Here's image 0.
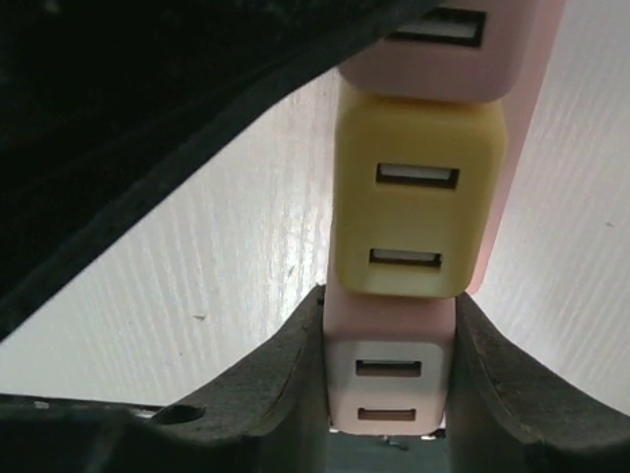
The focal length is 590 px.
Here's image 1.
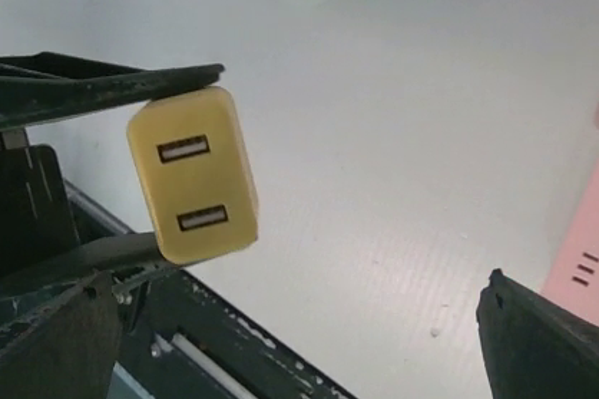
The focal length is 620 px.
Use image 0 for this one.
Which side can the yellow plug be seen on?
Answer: right
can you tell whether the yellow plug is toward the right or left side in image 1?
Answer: left
